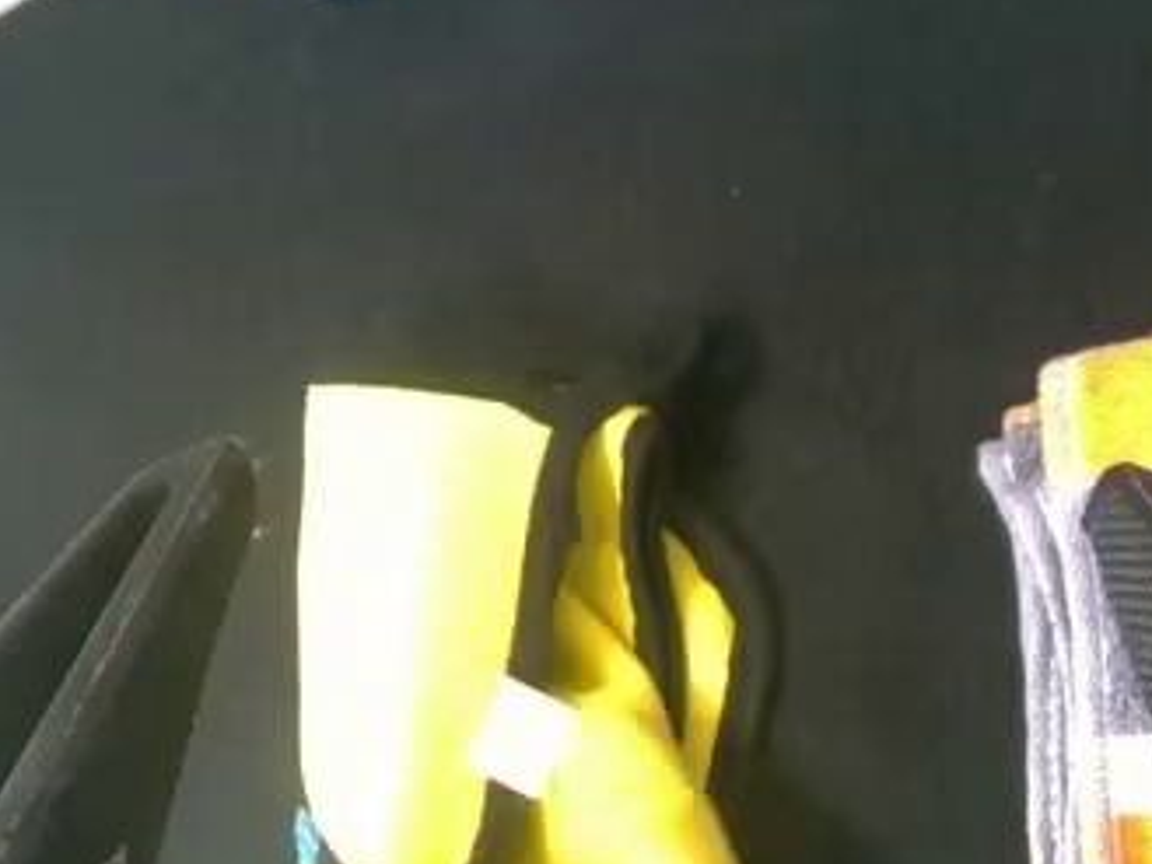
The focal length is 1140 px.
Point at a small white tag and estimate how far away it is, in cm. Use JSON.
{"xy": [530, 725], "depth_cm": 28.5}
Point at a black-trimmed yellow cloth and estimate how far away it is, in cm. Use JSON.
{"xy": [530, 603], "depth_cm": 29.0}
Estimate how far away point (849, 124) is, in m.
0.263
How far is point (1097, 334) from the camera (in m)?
0.229
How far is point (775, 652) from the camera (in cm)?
28.7
